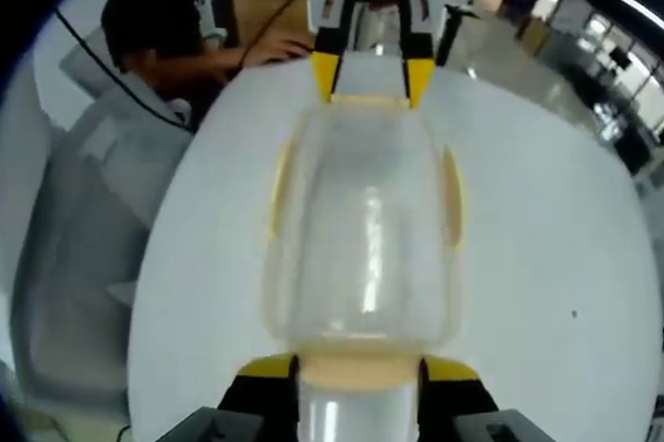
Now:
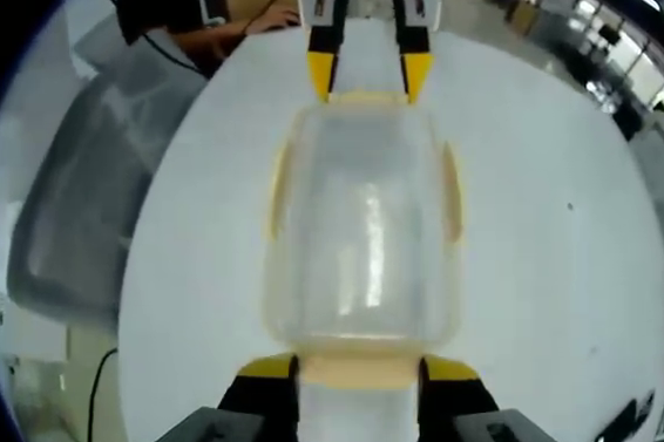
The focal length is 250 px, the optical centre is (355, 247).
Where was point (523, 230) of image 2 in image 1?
[519, 359]
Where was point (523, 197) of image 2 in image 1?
[528, 321]
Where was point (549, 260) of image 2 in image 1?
[537, 382]
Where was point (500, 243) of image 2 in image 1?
[493, 378]
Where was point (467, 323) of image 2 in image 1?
out of view
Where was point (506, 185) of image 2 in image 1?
[513, 311]
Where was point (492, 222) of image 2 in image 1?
[489, 358]
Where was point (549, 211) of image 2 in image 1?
[550, 329]
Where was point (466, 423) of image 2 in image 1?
on the gripper
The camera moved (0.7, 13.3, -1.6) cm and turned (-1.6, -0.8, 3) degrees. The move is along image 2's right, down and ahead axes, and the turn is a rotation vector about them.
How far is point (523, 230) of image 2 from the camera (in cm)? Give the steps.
In image 1: (519, 359)
Lens distortion: too large to triangulate
Estimated depth ≈ 23.8 cm
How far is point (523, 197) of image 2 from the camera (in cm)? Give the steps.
In image 1: (528, 321)
Lens distortion: too large to triangulate
Estimated depth ≈ 25.3 cm
